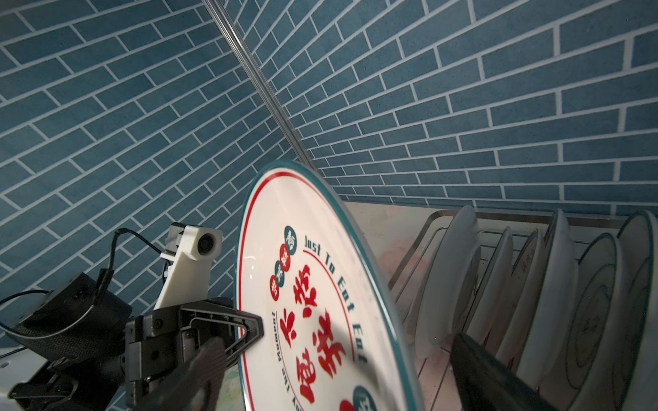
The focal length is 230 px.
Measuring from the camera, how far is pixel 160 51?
0.625 m

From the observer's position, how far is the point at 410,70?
46.0 cm

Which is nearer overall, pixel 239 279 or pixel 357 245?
pixel 357 245

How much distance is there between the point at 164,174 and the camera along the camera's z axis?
0.649 metres

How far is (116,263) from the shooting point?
23.59 inches

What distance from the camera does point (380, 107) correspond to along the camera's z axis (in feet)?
1.844

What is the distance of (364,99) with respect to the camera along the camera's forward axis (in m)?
0.577

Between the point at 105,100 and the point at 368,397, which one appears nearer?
the point at 368,397

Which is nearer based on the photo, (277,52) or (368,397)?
(368,397)

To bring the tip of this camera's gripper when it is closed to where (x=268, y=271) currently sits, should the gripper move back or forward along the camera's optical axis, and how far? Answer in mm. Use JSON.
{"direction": "forward", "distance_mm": 81}

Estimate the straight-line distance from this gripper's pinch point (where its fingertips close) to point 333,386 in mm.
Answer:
29

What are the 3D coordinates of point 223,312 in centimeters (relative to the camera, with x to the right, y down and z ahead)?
(-9.1, 7.4, 18.8)

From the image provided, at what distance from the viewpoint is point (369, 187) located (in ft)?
2.613

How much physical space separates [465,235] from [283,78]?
686mm

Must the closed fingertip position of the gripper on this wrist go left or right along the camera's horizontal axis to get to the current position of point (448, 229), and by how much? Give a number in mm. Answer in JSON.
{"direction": "right", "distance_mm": 129}

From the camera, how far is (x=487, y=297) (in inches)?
9.05

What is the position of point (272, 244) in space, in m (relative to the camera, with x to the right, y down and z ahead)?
(-0.045, 0.019, 0.166)

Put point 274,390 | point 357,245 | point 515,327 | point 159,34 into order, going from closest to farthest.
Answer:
point 357,245 < point 274,390 < point 515,327 < point 159,34

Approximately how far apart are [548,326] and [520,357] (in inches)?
1.26

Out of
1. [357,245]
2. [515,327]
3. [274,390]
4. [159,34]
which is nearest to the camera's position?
[357,245]

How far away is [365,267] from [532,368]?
216mm

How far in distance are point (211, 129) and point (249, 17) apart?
0.313m

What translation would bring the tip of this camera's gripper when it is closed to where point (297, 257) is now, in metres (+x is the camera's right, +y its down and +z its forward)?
(-0.021, -0.026, 0.046)

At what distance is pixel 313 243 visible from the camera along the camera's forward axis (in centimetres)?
12.0

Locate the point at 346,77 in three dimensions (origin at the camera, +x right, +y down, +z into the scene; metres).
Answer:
(0.031, -0.316, 0.567)

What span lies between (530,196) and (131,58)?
0.981 meters

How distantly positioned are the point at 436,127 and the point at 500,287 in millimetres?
366
